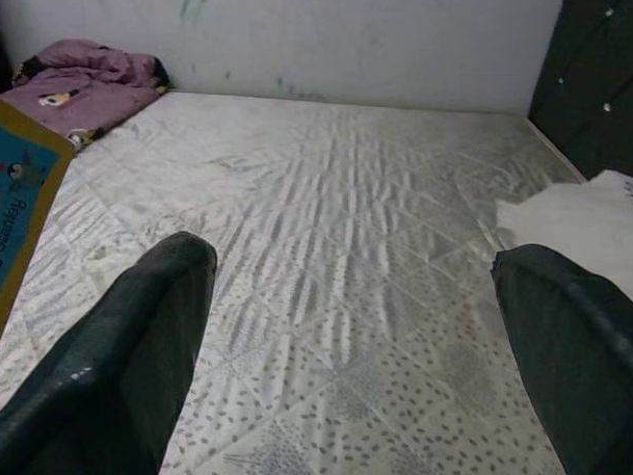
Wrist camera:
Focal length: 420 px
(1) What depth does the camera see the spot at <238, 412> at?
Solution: Somewhere near 485 mm.
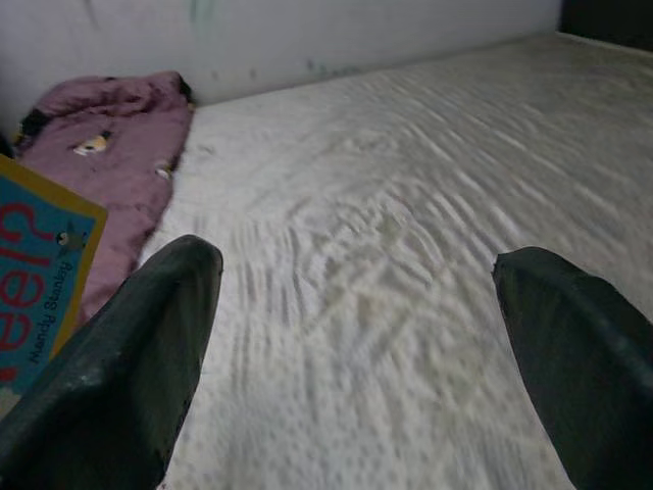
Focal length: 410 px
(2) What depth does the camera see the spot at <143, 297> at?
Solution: Somewhere near 69 mm.
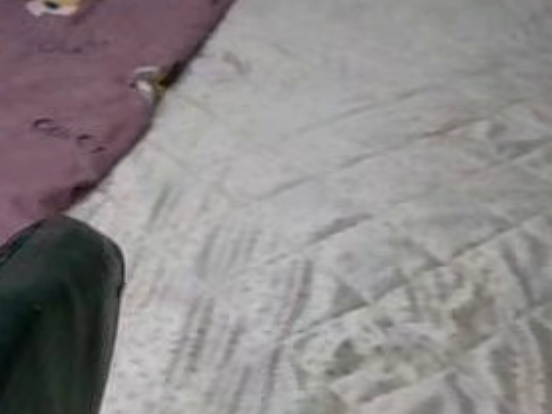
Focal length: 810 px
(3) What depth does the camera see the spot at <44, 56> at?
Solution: Somewhere near 1080 mm.
